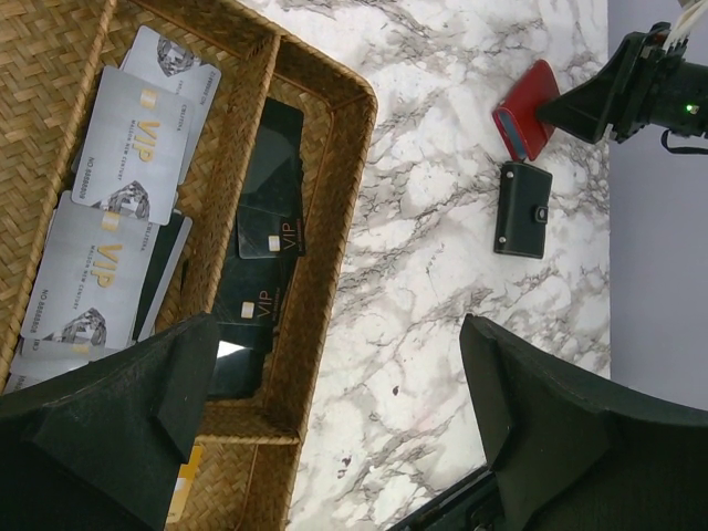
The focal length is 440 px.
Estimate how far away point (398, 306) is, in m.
0.417
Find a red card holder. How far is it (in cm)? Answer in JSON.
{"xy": [524, 135], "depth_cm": 47.8}
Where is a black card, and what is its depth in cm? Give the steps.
Pixel: (269, 235)
Edges: (238, 232), (303, 232)
Size in the image = 303 - 238 = 65 px
Actual size: about 5.0 cm
Distance from the camera = focal length * actual size / size in the image = 440 * 5.0 / 65 = 33.8 cm
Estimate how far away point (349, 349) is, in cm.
38.6
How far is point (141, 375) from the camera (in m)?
0.100
